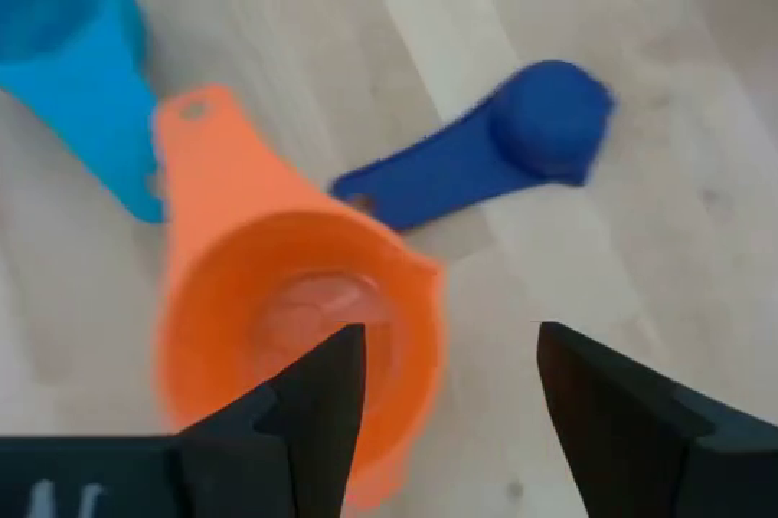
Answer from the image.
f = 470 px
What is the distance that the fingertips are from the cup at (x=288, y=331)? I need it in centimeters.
about 8.3 cm
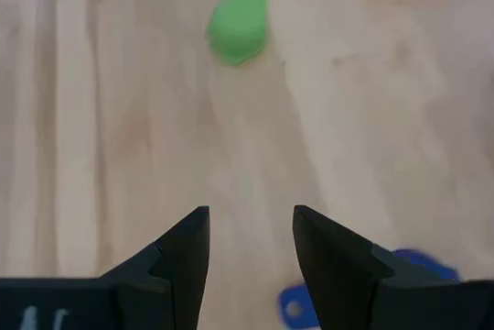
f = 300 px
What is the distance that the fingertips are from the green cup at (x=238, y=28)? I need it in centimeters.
about 22.1 cm
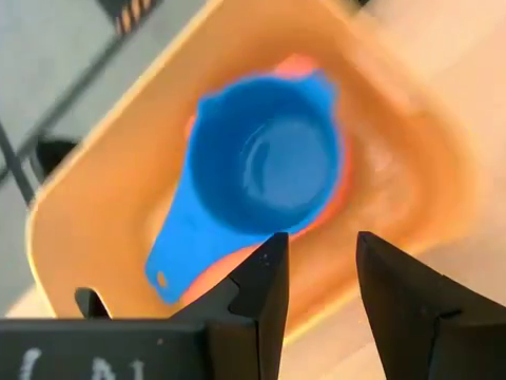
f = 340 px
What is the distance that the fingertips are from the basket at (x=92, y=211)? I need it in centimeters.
about 15.1 cm
